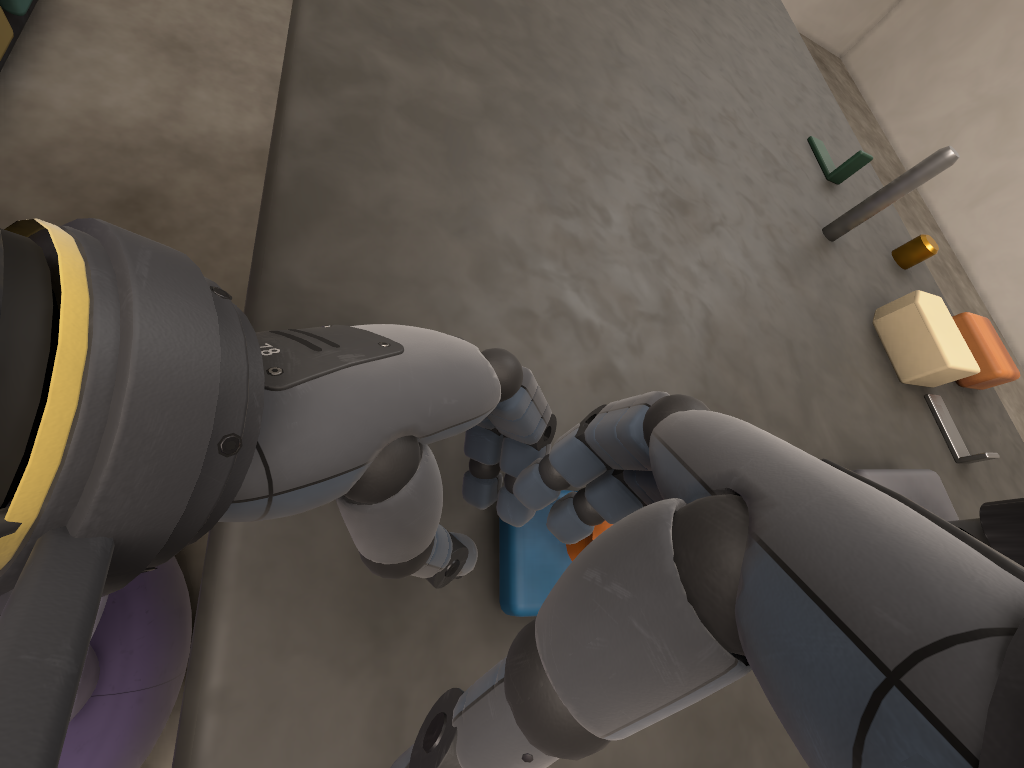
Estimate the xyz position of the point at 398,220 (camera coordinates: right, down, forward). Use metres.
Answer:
(-0.075, -0.109, 0.292)

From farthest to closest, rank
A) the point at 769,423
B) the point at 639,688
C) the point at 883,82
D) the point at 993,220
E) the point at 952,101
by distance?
1. the point at 883,82
2. the point at 952,101
3. the point at 993,220
4. the point at 769,423
5. the point at 639,688

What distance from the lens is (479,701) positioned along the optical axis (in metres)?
0.085

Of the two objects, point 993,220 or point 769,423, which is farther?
point 993,220

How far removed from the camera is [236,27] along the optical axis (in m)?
1.330

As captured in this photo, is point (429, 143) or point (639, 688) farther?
point (429, 143)

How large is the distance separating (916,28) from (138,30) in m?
5.501

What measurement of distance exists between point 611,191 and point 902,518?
15.97 inches

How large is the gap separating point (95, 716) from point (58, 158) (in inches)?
44.16

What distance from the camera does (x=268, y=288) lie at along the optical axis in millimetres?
239

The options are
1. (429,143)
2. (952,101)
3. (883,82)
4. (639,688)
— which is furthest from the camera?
(883,82)

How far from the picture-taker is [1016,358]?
3047 mm

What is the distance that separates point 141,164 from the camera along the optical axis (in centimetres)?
105.0

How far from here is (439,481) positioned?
0.120m

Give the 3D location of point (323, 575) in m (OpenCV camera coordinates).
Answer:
(-0.085, 0.086, 0.198)

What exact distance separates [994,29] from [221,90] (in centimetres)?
518.8

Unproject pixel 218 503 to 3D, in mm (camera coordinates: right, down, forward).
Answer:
(-53, 22, 80)

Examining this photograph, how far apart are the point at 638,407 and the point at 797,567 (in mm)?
73

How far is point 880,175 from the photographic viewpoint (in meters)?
3.375

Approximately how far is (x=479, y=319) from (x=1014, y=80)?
5098 mm

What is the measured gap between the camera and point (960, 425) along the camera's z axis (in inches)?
20.37

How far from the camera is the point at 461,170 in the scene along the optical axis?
0.336 metres

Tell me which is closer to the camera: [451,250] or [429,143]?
[451,250]
